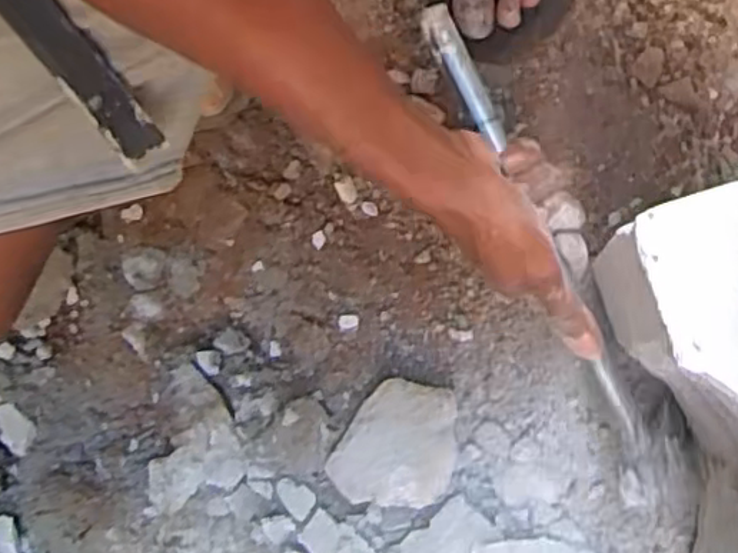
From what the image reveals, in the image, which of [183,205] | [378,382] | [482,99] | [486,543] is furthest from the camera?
[183,205]

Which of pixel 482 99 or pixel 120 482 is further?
pixel 120 482

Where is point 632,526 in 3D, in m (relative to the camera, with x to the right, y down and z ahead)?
(0.178, 0.169, 0.566)

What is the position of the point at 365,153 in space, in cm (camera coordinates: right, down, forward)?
(-0.1, -6.1, 43.1)

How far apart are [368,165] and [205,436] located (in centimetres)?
27.6

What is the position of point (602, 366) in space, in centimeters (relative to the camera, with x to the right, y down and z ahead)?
(14.3, 5.5, 51.5)

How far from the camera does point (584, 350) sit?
19.92 inches

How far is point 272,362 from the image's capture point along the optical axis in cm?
65.5

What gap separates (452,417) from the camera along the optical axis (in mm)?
591

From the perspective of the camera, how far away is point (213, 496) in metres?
0.62

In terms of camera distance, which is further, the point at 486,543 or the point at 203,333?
the point at 203,333

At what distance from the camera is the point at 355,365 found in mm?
639

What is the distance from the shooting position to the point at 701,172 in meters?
0.59

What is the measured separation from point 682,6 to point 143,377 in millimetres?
484

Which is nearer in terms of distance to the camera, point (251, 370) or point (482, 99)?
point (482, 99)

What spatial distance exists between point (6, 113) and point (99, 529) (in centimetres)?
32.0

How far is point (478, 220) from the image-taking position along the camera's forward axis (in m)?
0.46

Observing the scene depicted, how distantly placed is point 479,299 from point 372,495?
15.6cm

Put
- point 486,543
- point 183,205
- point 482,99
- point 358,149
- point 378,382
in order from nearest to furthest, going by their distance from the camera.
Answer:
1. point 358,149
2. point 482,99
3. point 486,543
4. point 378,382
5. point 183,205

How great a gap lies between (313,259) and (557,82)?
22.7 centimetres

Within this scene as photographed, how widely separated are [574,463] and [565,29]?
1.041 feet

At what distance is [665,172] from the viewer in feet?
1.96

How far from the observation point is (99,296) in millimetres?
681
